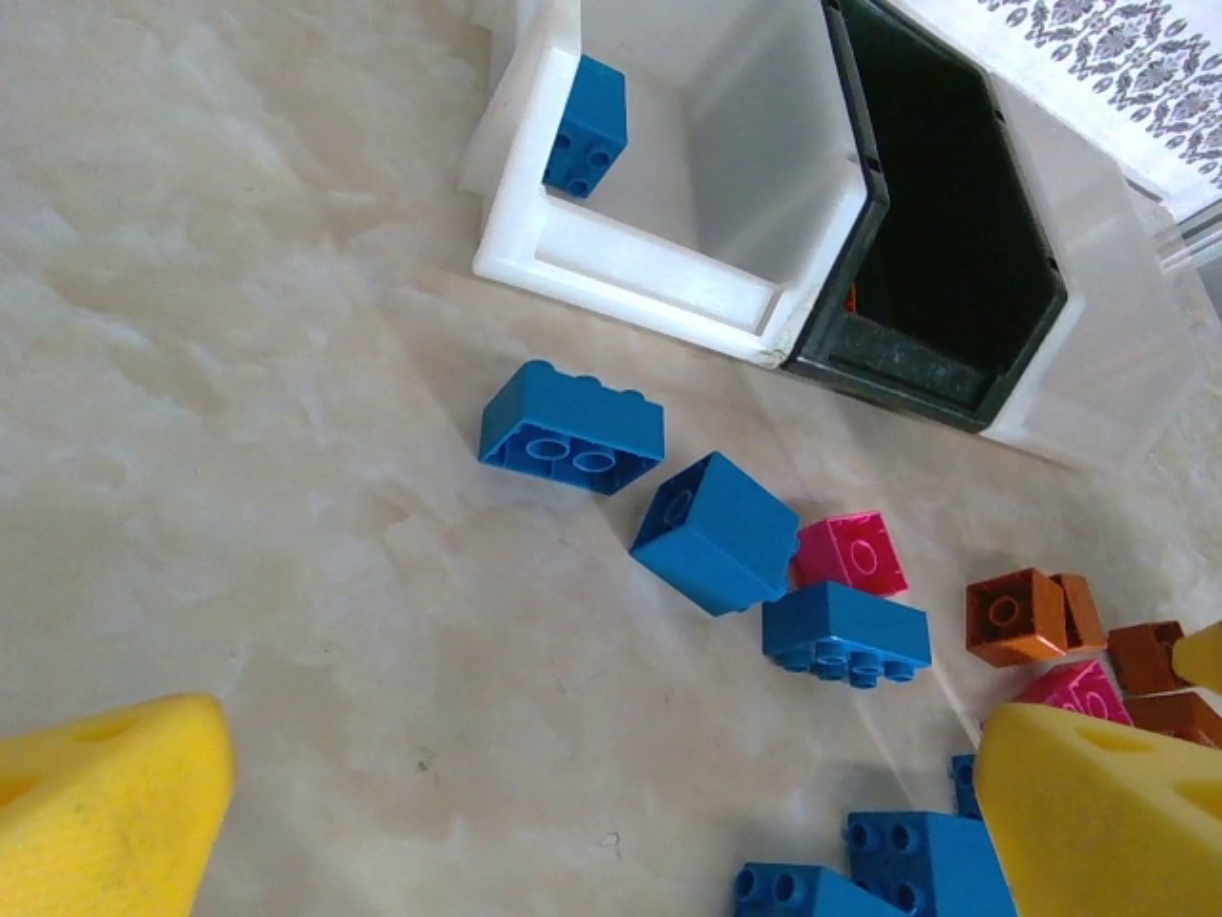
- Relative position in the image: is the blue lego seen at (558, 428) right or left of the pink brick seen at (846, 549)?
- Left.
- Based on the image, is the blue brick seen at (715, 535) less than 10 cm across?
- Yep.
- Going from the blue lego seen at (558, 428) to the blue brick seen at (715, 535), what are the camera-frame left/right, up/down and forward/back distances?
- Right by 4.6 cm; down by 3.1 cm; forward by 1.4 cm.
